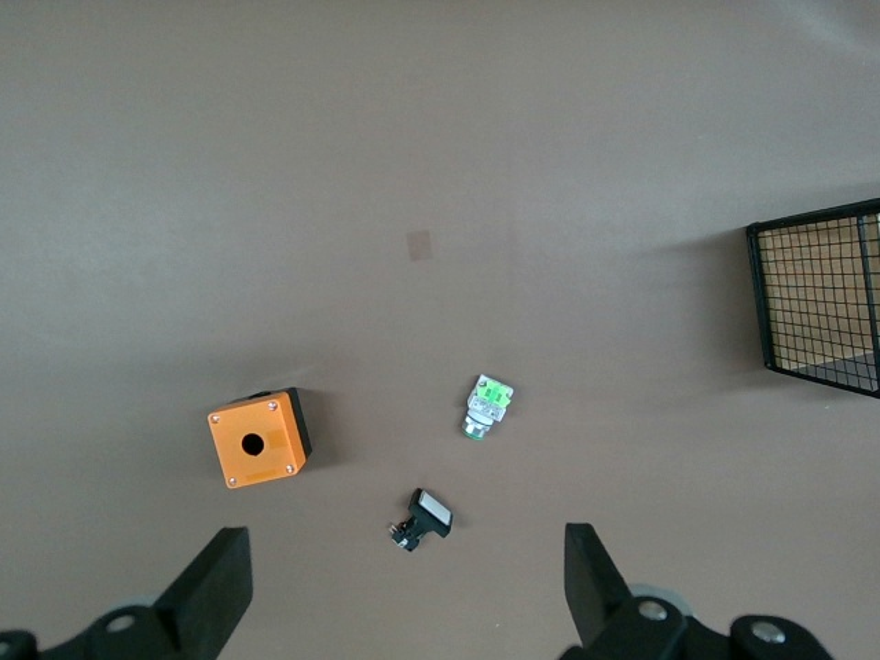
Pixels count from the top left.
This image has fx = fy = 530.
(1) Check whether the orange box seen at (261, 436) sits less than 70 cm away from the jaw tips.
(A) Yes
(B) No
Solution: A
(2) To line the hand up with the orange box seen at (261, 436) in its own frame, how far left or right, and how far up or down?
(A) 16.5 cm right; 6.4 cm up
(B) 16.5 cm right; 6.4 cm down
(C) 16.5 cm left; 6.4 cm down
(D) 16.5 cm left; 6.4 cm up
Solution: C
